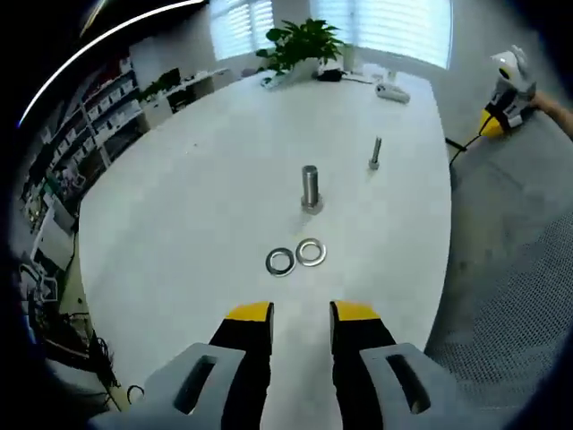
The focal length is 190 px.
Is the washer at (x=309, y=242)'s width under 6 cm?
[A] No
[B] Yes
[B] Yes

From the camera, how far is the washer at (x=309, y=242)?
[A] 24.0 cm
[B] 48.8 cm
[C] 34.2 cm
[A] 24.0 cm

